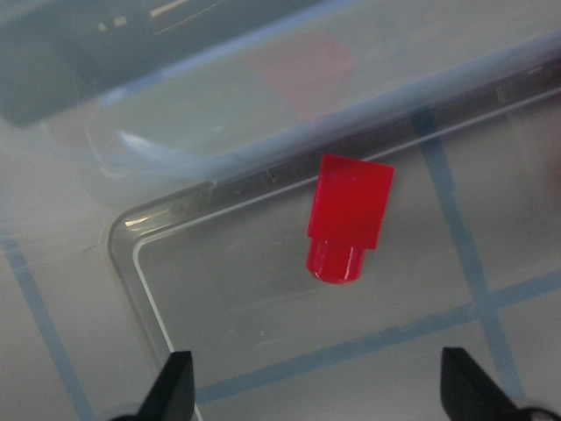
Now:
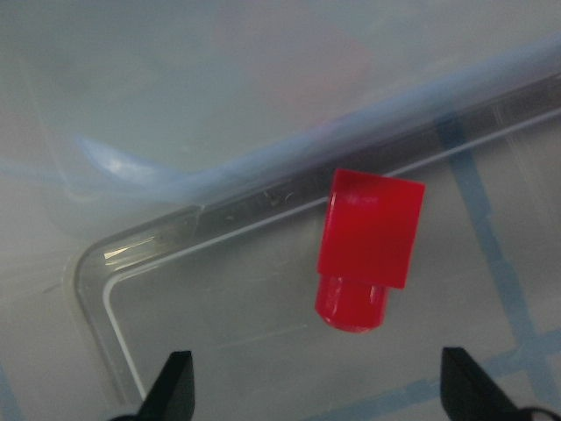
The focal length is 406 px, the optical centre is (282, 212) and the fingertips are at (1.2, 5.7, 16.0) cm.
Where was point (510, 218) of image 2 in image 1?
[471, 195]
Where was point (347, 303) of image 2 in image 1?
[331, 260]
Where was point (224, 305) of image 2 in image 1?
[232, 264]
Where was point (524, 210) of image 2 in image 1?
[483, 188]
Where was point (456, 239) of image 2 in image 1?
[424, 211]
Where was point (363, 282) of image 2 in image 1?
[344, 244]
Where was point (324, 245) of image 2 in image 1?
[313, 215]
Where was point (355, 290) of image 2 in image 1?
[338, 250]
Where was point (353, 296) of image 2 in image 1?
[336, 255]
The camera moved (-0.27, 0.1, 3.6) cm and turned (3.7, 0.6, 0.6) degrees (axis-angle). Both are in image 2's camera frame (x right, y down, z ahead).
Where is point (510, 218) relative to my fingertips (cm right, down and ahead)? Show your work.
Same point in image 1: (471, 195)
Lens distortion: small
Corrected for the turn = (471, 195) rotated by (-3.7, -0.6, -0.6) degrees = (466, 219)
Shift in x = 466 - 510 = -44 px
Pixels from centre = 466 - 282 = 184 px
Depth = (focal length * move right - pixels from centre * move ahead) / shift = (406 * (-0.27) - 184 * 3.6) / (-44) = (-109.62 - 662.4) / (-44) = -772.02 / (-44) = 17.5 cm
Right of the camera = (x - centre x) * depth / focal length = (510 - 282) * 17.5 / 406 = 9.8 cm
Down from the camera = (y - centre y) * depth / focal length = (218 - 212) * 17.5 / 406 = 0.3 cm
Offset = (right, down, depth) - fingertips = (9.8, 0.3, 17.5) - (1.2, 5.7, 16.0) = (8.6, -5.4, 1.5) cm
Between the fingers? no
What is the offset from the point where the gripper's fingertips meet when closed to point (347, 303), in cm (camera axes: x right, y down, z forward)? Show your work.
Same point in image 1: (331, 260)
Lens distortion: small
Corrected for the turn = (331, 260) rotated by (-3.7, -0.6, -0.6) degrees = (328, 286)
Shift in x = 328 - 347 = -19 px
Pixels from centre = 328 - 282 = 46 px
Depth = (focal length * move right - pixels from centre * move ahead) / shift = (406 * (-0.27) - 46 * 3.6) / (-19) = (-109.62 - 165.6) / (-19) = -275.22 / (-19) = 14.5 cm
Right of the camera = (x - centre x) * depth / focal length = (347 - 282) * 14.5 / 406 = 2.3 cm
Down from the camera = (y - centre y) * depth / focal length = (303 - 212) * 14.5 / 406 = 3.2 cm
Offset = (right, down, depth) - fingertips = (2.3, 3.2, 14.5) - (1.2, 5.7, 16.0) = (1.1, -2.5, -1.5) cm
Between the fingers? no
